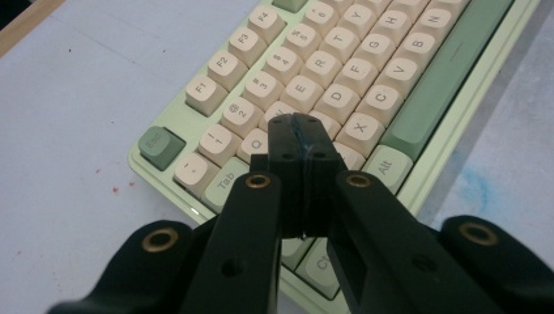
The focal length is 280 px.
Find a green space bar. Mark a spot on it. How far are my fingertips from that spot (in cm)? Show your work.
Where the fingertips would meet: at (289, 144), depth ≈ 10.8 cm
Green space bar: at (408, 132), depth ≈ 12.8 cm
Forward = object depth - fingertip depth = 12.8 - 10.8 = 2.0 cm
Right of the fingertips ≈ 5.5 cm
Down from the fingertips ≈ -0.6 cm
Straight-line distance = √(forward² + right² + down²) = √(2.0² + 5.5² + (-0.6)²) = 5.9 cm
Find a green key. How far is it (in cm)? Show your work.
Location: (160, 145)
Edges: (145, 134), (174, 158)
Apparent span = √((174 - 145)² + (158 - 134)²) = 38 px
Real span ≈ 1.9 cm
Distance = focal length · real span / apparent span = 280 · 1.9 / 38 = 14.0 cm
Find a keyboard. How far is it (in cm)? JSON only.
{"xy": [382, 66], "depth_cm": 14.8}
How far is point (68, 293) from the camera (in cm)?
16.2
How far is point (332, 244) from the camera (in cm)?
8.5
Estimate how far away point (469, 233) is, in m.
0.062
